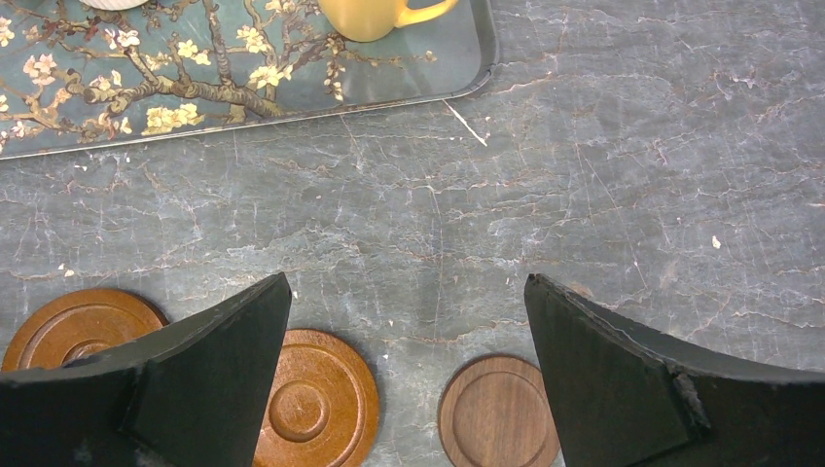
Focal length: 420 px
[request] Panning which way, left or right, would carry the orange coaster at (95, 318) out of view before it ever reaches the centre?
A: left B: right
[reply] B
[request] If a curtain were drawn across the photo starting from the right edge, would the orange coaster at (95, 318) be hidden before the centre is?
A: no B: yes
[reply] A
[request] Is the flowered tray at (167, 68) closest to the right or left edge of the photo?
A: right B: left
[reply] B
